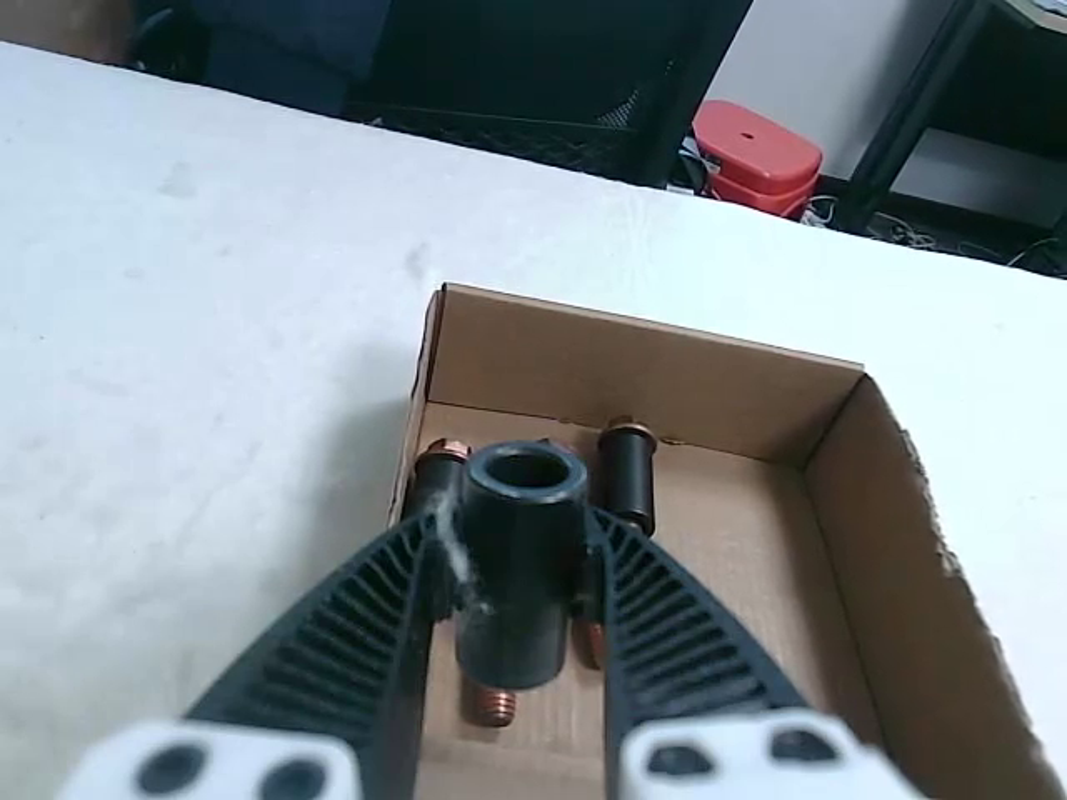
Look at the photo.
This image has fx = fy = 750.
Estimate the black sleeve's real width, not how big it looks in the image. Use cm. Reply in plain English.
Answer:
The width across the black sleeve works out to 2.0 centimetres.
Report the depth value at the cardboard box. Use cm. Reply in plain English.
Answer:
In camera coordinates, the cardboard box has a depth of 27.5 centimetres.
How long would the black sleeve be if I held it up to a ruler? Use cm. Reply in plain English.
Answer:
The physical length of the black sleeve comes to roughly 4.3 centimetres.
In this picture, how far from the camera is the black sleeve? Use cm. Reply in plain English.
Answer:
Relative to the camera, the black sleeve sits at a depth of 11.6 centimetres.
